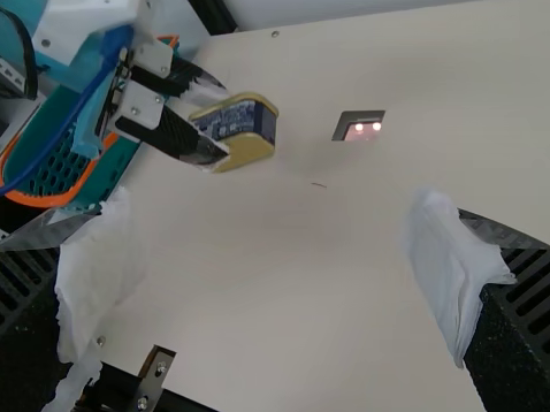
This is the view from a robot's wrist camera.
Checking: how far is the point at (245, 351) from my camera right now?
Somewhere near 48.2 cm.
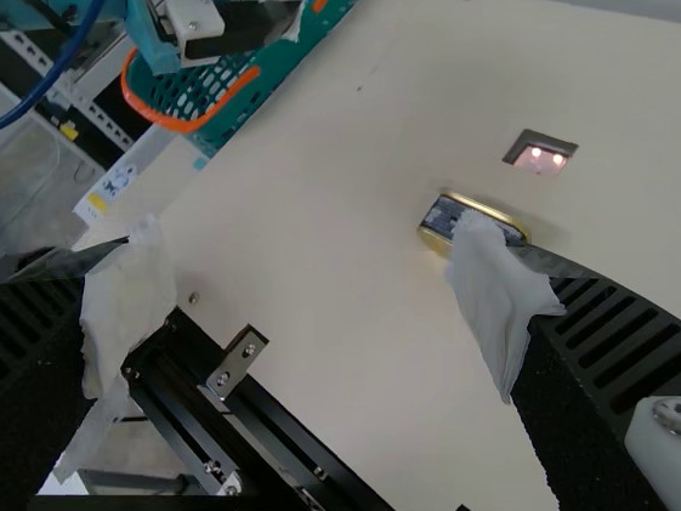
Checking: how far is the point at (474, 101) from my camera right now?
Somewhere near 57.8 cm.
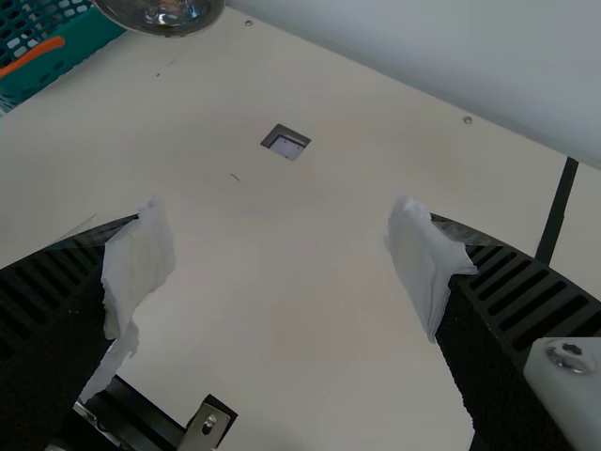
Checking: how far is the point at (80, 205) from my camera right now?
Somewhere near 49.9 cm.
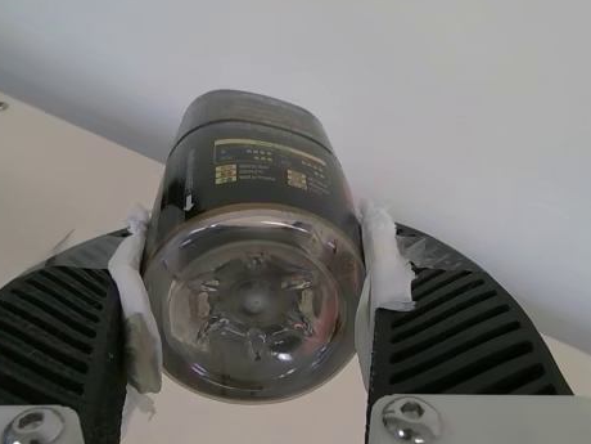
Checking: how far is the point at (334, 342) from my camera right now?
Somewhere near 11.9 cm.
